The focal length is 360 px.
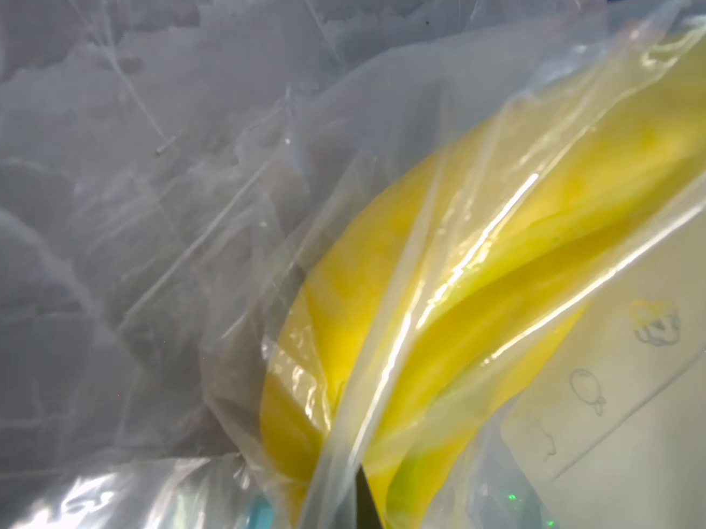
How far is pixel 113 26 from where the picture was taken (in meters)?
0.08

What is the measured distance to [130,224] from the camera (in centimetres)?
8.5

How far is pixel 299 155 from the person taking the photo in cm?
11.5

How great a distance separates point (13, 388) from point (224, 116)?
7.6 centimetres

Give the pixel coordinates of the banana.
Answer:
(481, 288)

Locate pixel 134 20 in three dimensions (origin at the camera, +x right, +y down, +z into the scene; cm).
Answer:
(-4.9, -5.2, 8.1)

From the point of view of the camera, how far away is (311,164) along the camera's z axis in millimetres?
118

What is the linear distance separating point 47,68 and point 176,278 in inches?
1.93

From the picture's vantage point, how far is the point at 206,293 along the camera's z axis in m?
0.10

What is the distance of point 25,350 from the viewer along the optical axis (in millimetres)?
75

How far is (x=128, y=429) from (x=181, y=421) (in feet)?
0.04

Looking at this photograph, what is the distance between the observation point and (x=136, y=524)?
9.6 cm

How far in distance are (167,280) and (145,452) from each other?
44mm

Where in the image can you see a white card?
[704,400]

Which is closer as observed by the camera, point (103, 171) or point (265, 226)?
point (103, 171)

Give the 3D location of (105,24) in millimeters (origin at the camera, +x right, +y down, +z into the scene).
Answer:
(-54, -49, 77)

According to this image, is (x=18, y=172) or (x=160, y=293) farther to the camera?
(x=160, y=293)

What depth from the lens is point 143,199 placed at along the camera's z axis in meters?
0.09

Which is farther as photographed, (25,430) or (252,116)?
(252,116)
